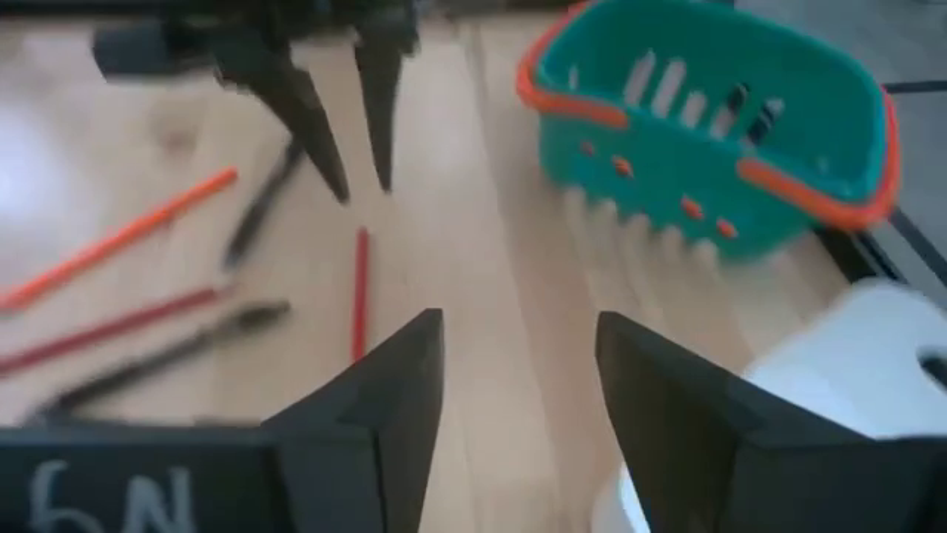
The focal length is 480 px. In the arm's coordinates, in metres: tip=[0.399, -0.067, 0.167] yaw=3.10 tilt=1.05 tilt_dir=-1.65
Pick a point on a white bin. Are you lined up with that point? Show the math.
White bin: pixel (851, 369)
Spot straight below the gripper: (473, 520)
Offset right in the picture ≈ 0.217 m
Offset up in the picture ≈ 0.073 m
Picture right, in the arm's axes = (cos(yaw), sin(yaw)) = (cos(3.10), sin(3.10)) = (-0.999, 0.042)
Picture up, in the arm's axes = (-sin(yaw), cos(yaw)) = (-0.042, -0.999)
Move = offset right × picture right + offset up × picture up = 0.217 × (-0.999, 0.042) + 0.073 × (-0.042, -0.999) = (-0.220, -0.064) m
Goal = tip + move = (0.399, -0.067) + (-0.220, -0.064) = (0.179, -0.131) m
Distance to move = √((-0.220)² + (-0.064)²) = 0.229 m
Lined up (within 0.02 m)? 0.229 ≥ 0.02, so no
